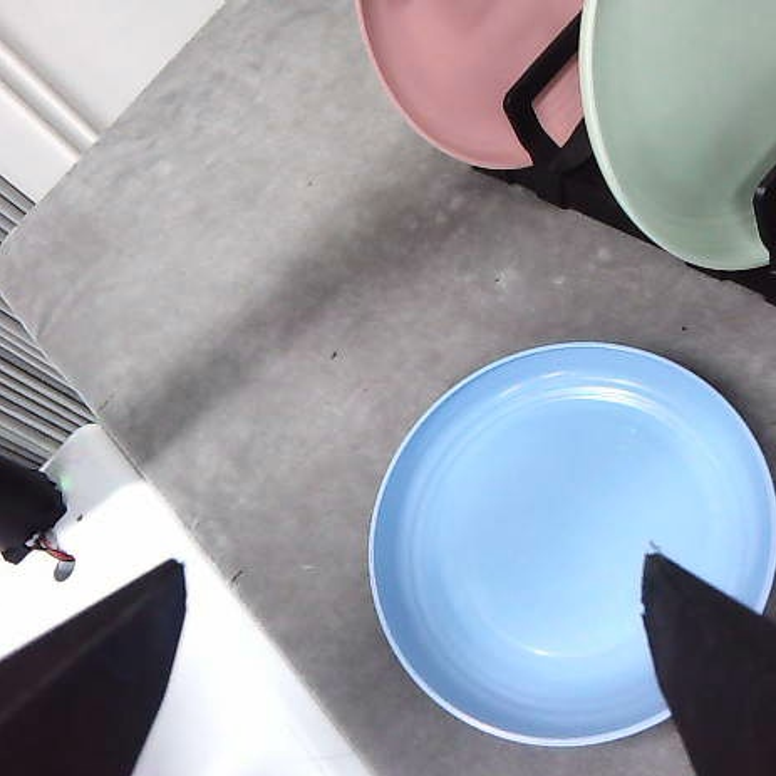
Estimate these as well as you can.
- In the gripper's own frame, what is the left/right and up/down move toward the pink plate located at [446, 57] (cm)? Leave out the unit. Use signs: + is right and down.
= [2.0, -10.0]
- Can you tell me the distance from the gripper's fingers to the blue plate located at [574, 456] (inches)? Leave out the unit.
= 11.2
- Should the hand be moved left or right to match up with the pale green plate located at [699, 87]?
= right
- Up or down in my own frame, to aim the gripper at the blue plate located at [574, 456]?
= down
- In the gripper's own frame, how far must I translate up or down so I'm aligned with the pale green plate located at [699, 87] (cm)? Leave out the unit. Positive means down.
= -8.0
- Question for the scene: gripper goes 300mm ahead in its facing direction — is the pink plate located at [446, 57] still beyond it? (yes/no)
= Yes
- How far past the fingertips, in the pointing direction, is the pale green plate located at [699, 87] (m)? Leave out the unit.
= 0.284
